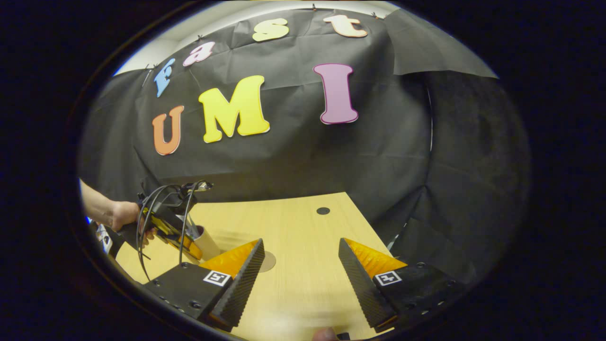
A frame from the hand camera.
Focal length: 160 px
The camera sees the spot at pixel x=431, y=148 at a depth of 59.5 centimetres.
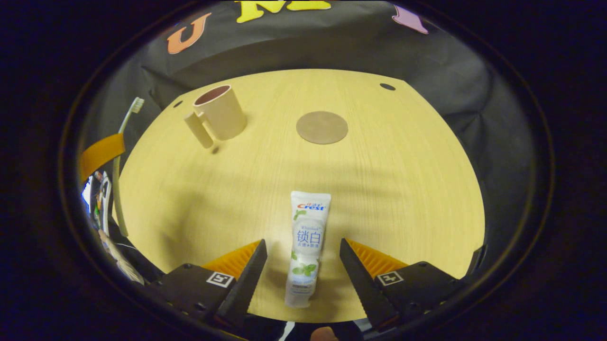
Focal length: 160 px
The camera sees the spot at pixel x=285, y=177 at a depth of 22.4 centimetres.
